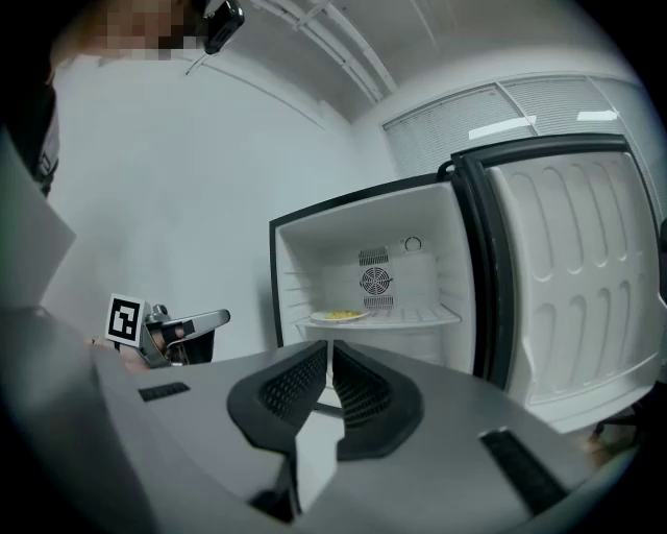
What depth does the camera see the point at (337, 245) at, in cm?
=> Estimated at 51.6cm.
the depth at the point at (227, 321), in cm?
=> About 22.6cm.
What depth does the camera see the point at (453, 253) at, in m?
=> About 0.244m from the camera.
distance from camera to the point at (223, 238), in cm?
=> The camera is 43.5cm from the point at (223, 238).
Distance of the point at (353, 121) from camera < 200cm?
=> Yes.
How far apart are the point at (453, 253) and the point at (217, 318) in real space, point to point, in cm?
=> Close to 41.7cm.
